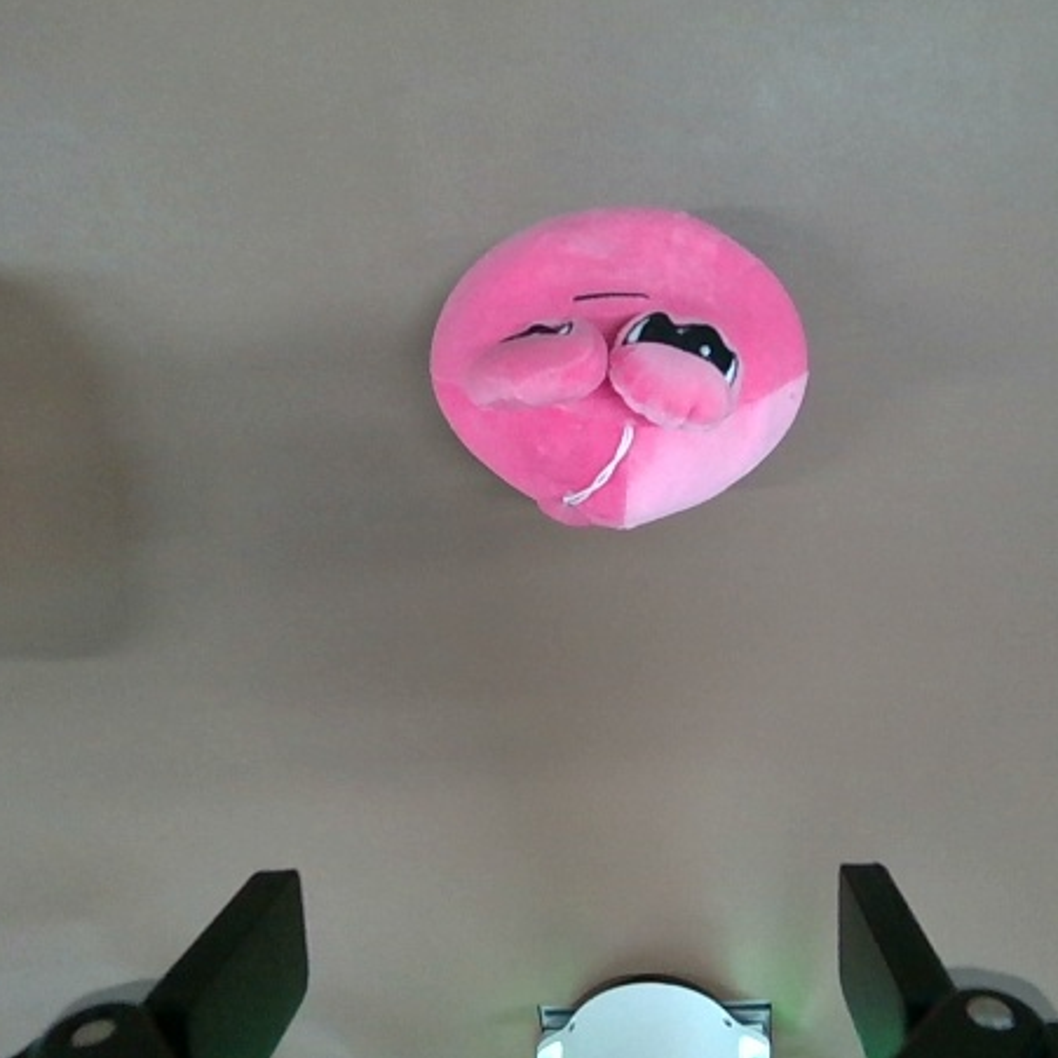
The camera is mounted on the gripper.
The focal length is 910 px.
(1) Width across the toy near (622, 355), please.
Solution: 164 mm or so.
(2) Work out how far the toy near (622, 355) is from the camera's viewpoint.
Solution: Close to 372 mm.
